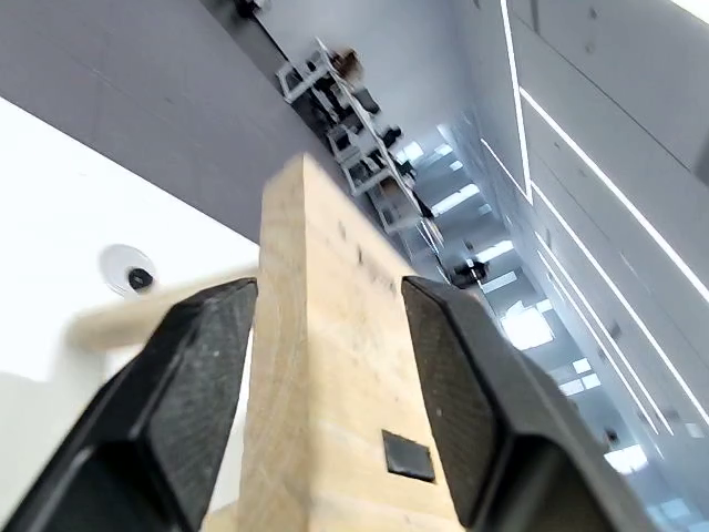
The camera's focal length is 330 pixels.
Q1. please estimate depth for the seat board at (332, 367)
Use millimeters. Number only.
A1. 117

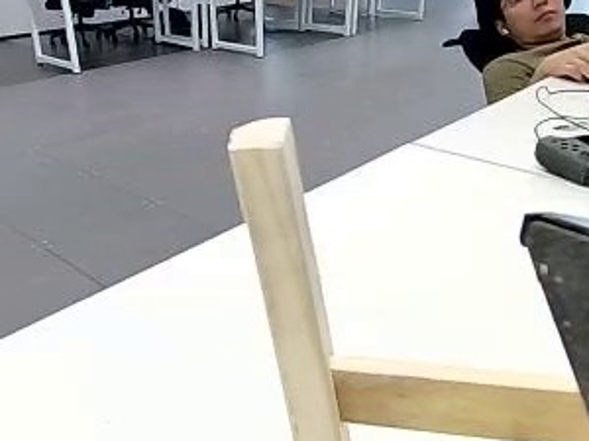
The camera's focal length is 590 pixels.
Q2. please estimate depth for the crossbar at (454, 404)
Use millimeters. Number only.
A2. 193

